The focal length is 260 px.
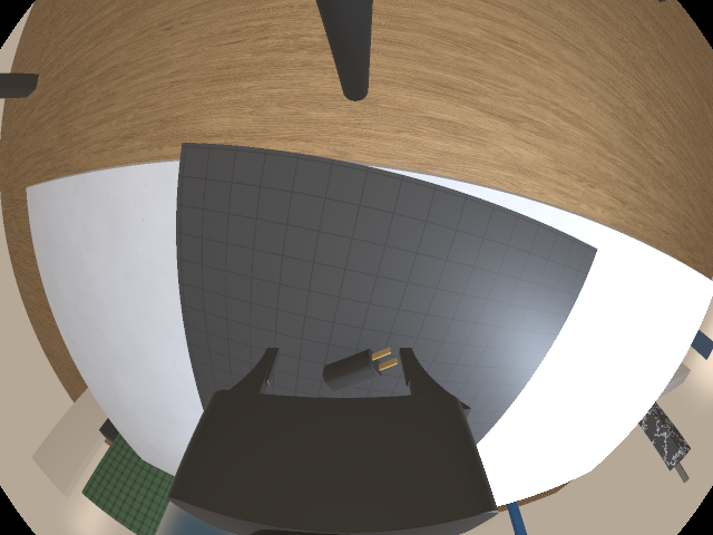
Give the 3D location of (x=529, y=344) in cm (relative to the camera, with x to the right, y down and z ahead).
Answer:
(16.5, 7.4, 20.3)

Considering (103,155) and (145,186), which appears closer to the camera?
(145,186)

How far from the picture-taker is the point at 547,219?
161 millimetres

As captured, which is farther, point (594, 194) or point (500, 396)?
point (594, 194)

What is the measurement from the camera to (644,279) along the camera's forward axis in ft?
0.576

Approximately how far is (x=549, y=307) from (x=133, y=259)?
390mm

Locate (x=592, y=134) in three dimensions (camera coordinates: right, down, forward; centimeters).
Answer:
(109.4, -61.8, 73.7)

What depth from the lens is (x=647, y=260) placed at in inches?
6.57

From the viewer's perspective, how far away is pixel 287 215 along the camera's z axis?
167 mm

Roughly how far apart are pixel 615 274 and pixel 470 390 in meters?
0.200

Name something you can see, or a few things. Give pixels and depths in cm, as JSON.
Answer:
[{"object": "plug", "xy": [355, 369], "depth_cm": 18.8}]

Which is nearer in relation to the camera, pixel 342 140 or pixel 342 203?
pixel 342 203

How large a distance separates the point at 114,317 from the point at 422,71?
1063mm

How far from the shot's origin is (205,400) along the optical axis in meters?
0.246

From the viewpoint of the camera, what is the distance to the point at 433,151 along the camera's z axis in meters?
0.839

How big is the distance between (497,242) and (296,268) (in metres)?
0.146

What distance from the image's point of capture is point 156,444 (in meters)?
0.335

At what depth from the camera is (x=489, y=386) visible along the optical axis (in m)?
0.222
